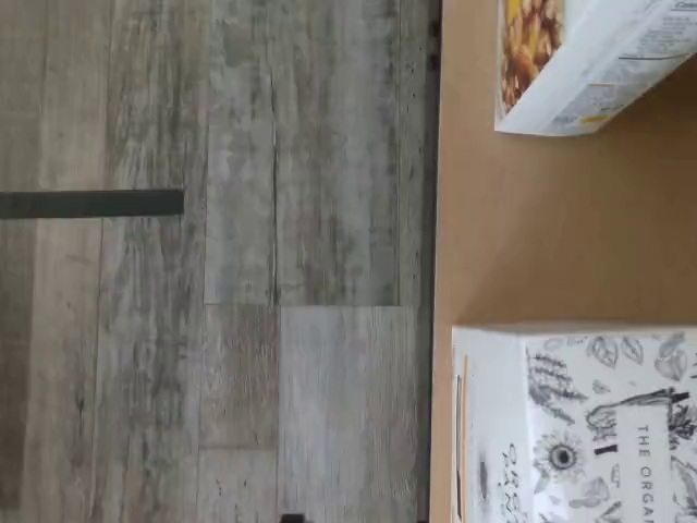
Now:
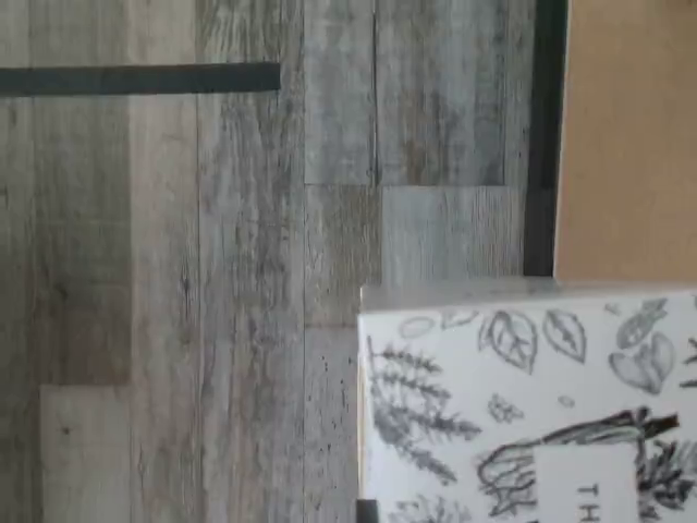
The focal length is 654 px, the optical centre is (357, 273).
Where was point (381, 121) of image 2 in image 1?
[280, 244]
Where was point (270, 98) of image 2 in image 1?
[173, 222]
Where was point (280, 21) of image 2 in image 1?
[185, 151]
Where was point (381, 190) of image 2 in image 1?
[280, 309]
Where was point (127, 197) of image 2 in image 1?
[29, 316]
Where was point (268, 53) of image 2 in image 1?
[173, 181]
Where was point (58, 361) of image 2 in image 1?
out of view
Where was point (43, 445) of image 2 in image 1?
out of view
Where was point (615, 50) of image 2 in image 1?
[481, 185]
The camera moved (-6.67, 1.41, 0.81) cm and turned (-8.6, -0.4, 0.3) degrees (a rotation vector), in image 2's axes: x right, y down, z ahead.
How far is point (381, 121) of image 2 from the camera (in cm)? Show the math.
Same point in image 1: (280, 244)
Lens distortion: small
Corrected for the turn = (280, 244) rotated by (8.6, 0.4, -0.3) degrees = (283, 145)
Parallax in x = 283 - 381 = -98 px
Pixels from centre = 283 - 357 = -74 px
Depth = (focal length * move right - pixels from centre * move ahead) / parallax = (654 * (-6.67) - (-74) * 0.81) / (-98) = (-4362.18 - (-59.94)) / (-98) = -4302.24 / (-98) = 43.9 cm
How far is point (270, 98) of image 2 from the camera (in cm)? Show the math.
Same point in image 1: (173, 222)
Lens distortion: small
Corrected for the turn = (173, 222) rotated by (8.6, 0.4, -0.3) degrees = (173, 122)
Parallax in x = 173 - 270 = -97 px
Pixels from centre = 173 - 357 = -184 px
Depth = (focal length * move right - pixels from centre * move ahead) / parallax = (654 * (-6.67) - (-184) * 0.81) / (-97) = (-4362.18 - (-149.04)) / (-97) = -4213.14 / (-97) = 43.4 cm
